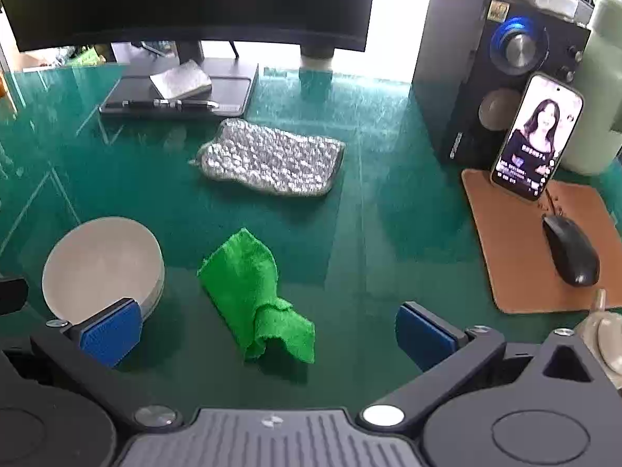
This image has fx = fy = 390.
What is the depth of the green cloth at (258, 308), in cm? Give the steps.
True size ≈ 11.3 cm
Opposite edges: (221, 245), (284, 351)
Size in pixels = √((284 - 221)² + (351 - 245)²) = 123 px
Distance from the camera = focal length · true size / size in pixels = 390 · 11.3 / 123 = 35.8 cm
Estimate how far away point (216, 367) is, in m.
0.314
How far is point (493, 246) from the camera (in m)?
0.388
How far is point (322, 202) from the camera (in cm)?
43.9
